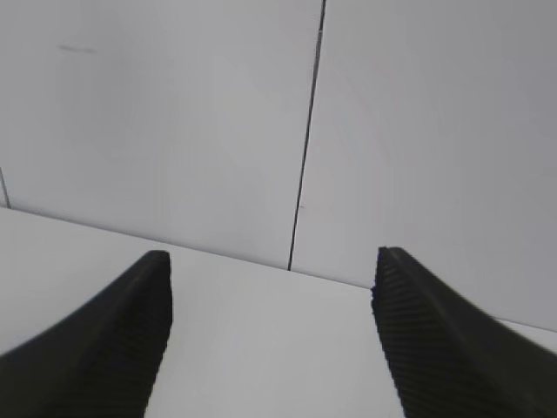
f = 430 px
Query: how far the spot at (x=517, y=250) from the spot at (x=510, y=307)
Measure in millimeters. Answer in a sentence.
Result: The segment joining the spot at (x=517, y=250) and the spot at (x=510, y=307) has a length of 80 mm.
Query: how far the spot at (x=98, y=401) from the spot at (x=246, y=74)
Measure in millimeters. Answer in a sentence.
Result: The segment joining the spot at (x=98, y=401) and the spot at (x=246, y=74) has a length of 392 mm.
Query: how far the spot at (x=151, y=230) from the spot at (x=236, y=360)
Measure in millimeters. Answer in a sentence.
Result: The segment joining the spot at (x=151, y=230) and the spot at (x=236, y=360) has a length of 229 mm.
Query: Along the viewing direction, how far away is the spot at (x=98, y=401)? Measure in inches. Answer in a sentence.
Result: The spot at (x=98, y=401) is at a depth of 2.9 in.
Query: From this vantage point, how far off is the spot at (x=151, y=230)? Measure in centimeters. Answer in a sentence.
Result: The depth of the spot at (x=151, y=230) is 55.5 cm.
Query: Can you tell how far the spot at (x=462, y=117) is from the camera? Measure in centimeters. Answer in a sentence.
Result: The spot at (x=462, y=117) has a depth from the camera of 41.4 cm.
